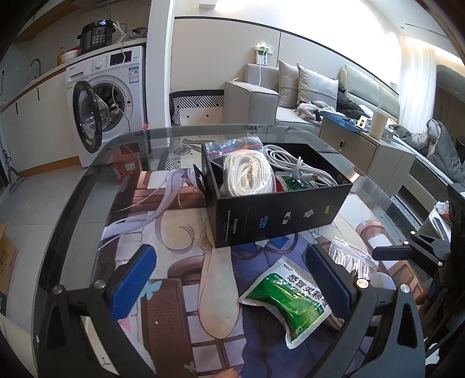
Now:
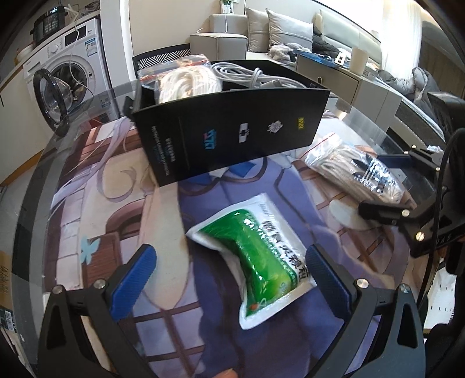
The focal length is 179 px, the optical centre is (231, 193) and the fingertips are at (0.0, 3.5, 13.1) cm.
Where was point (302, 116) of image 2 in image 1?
[329, 205]
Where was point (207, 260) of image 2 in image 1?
[253, 308]
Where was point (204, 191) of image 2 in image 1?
[252, 257]
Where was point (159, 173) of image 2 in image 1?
[220, 239]
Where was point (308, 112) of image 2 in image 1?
[333, 202]
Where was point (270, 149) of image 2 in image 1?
[301, 227]
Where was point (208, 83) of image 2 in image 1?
[265, 172]
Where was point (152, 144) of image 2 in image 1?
[223, 220]
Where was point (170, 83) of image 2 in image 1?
[236, 166]
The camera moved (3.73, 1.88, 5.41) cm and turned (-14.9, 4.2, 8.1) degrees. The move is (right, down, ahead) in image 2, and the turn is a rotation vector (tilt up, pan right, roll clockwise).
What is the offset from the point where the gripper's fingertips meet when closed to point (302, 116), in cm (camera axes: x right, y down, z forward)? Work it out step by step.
In image 1: (329, 205)
Lens distortion: too large to triangulate
Estimated depth ≈ 15.1 cm
Right of the camera ≈ 6.8 cm
Down from the camera ≈ -7.4 cm
From the fingertips = (right, down, depth) - fingertips = (6.8, -7.4, 15.1) - (0.0, 3.5, 13.1) = (6.8, -10.9, 2.0) cm
Between the fingers? no
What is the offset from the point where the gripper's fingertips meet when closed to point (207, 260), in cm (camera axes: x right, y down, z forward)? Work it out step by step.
In image 1: (253, 308)
Lens distortion: too large to triangulate
Estimated depth ≈ 11.4 cm
Right of the camera ≈ -1.7 cm
Down from the camera ≈ 4.5 cm
From the fingertips = (right, down, depth) - fingertips = (-1.7, 4.5, 11.4) - (0.0, 3.5, 13.1) = (-1.7, 1.0, -1.7) cm
Between the fingers? yes
